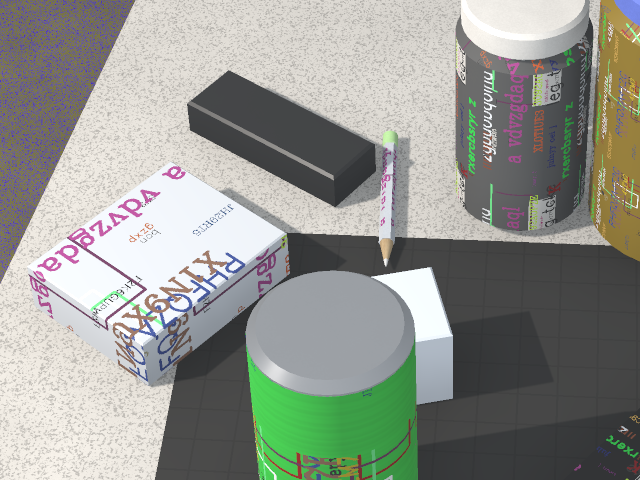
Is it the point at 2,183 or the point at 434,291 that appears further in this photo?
the point at 2,183

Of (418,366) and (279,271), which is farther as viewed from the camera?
(279,271)

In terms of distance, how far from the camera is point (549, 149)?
100.7 centimetres

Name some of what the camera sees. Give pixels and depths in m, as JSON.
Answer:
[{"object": "block", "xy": [282, 138], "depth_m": 1.073}, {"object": "pencil", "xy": [388, 194], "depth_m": 1.060}]

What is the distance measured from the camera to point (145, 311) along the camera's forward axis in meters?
0.98

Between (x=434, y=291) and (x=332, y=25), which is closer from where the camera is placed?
(x=434, y=291)

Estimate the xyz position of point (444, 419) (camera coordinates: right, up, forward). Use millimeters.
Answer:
(55, -80, 966)

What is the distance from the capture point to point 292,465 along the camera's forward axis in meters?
0.86

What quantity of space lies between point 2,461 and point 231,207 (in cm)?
16.4

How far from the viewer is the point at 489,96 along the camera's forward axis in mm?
988

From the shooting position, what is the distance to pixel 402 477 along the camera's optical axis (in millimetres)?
879

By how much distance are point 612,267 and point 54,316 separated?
0.865 ft

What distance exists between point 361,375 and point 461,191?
243 millimetres

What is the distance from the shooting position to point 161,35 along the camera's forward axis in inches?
45.95

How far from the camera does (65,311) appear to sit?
100.5cm

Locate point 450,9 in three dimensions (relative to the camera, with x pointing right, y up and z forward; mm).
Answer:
(70, 124, 1172)

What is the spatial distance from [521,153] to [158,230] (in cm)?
17.3

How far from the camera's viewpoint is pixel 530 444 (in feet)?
3.13
